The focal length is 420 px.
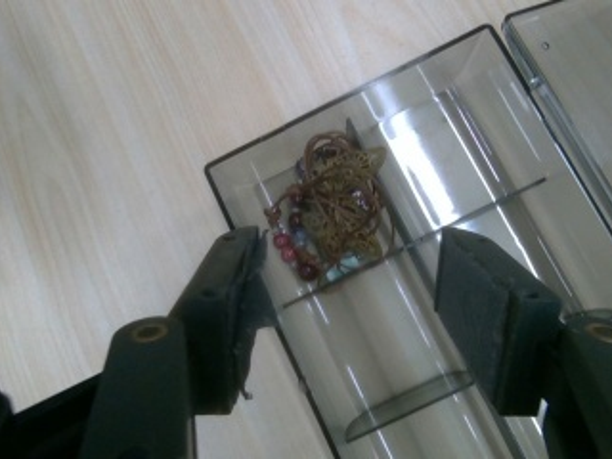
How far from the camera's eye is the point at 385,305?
0.628 ft

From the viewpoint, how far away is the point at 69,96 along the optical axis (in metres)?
0.222

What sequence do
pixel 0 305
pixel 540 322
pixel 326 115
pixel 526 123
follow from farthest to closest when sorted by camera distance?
pixel 0 305
pixel 526 123
pixel 326 115
pixel 540 322

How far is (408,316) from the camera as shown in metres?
0.190

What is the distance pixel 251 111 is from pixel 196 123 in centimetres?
2.9

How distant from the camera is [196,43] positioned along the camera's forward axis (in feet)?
0.708

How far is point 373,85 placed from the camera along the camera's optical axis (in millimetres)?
158

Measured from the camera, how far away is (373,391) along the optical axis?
0.619ft

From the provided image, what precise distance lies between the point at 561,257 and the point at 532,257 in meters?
0.012

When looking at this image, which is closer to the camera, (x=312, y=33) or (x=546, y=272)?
(x=546, y=272)

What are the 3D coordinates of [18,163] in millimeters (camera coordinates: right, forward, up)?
(-153, 222, 35)

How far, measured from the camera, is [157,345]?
0.063 m

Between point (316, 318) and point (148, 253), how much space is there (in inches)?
3.53

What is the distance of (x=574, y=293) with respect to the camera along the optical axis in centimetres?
18.1

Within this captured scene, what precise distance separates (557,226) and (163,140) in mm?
193

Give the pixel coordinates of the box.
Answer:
(234, 192)

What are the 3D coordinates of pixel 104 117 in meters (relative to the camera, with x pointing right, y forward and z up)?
(-0.106, 0.218, 0.059)

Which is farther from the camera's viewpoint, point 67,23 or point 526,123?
point 67,23
